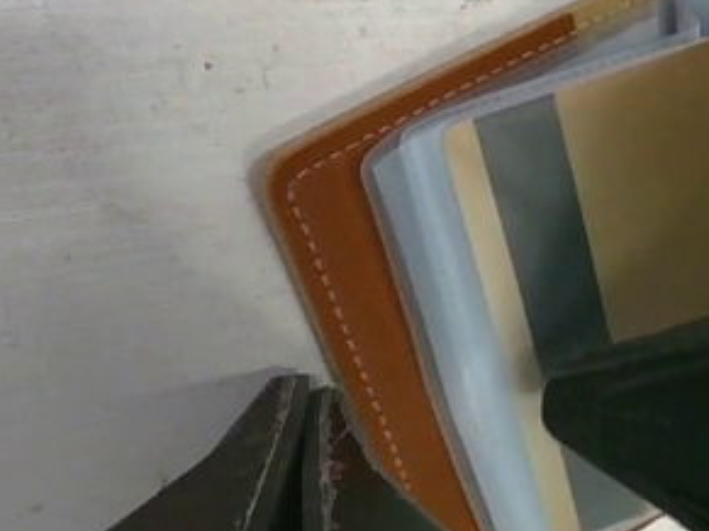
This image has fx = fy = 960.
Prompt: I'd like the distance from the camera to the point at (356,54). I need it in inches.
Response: 5.7 inches

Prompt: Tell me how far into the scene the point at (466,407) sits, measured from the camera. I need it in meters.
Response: 0.156 meters

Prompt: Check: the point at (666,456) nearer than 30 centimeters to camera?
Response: yes

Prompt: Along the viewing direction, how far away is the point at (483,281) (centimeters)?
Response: 15.0 centimeters

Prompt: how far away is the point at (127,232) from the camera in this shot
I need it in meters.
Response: 0.134 meters

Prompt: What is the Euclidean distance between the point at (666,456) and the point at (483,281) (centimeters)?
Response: 3.8 centimeters

